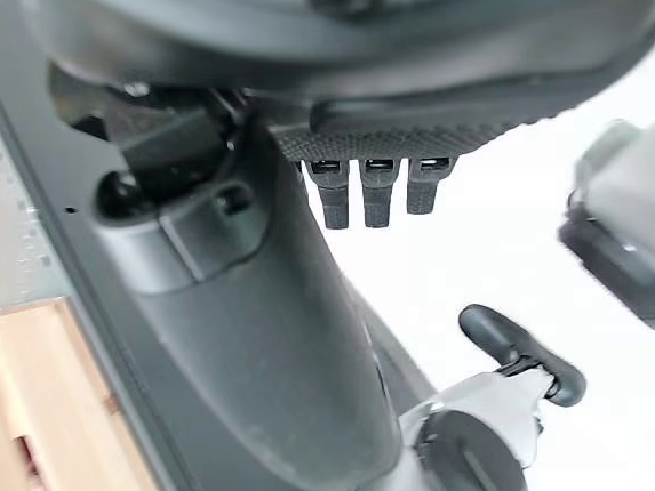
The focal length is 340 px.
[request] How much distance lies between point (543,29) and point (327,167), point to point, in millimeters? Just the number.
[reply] 83
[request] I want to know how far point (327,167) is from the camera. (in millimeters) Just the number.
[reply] 123
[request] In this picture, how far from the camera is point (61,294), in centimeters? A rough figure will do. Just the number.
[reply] 40
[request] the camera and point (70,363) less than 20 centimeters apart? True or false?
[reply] False.
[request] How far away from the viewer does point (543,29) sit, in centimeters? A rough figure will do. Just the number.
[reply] 4
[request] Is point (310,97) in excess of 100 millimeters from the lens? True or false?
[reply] False.
